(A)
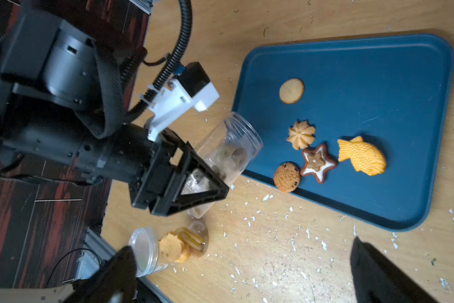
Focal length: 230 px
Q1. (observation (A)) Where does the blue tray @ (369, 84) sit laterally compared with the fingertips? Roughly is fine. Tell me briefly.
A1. My estimate is 170 mm to the right.

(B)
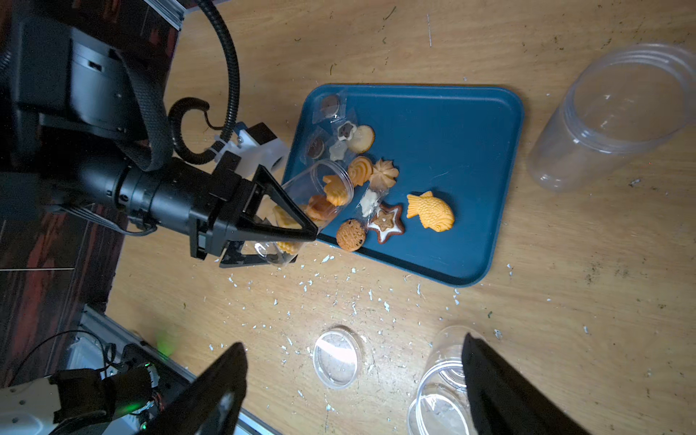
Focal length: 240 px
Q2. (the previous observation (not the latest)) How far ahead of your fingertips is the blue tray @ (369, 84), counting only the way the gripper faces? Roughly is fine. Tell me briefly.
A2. Close to 237 mm.

